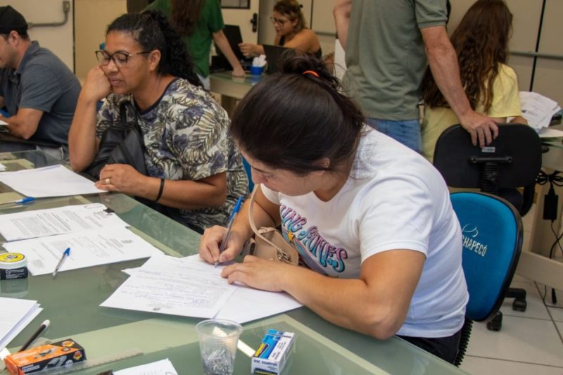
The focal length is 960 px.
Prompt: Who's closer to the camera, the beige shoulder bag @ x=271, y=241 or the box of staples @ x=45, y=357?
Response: the box of staples

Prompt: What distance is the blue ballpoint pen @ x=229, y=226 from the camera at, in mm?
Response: 1788 millimeters

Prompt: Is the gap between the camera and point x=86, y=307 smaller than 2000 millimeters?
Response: yes

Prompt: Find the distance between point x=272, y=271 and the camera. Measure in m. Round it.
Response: 1.60 meters

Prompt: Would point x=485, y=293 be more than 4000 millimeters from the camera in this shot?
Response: no

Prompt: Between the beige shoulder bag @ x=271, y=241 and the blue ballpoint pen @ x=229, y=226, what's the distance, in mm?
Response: 83 millimeters

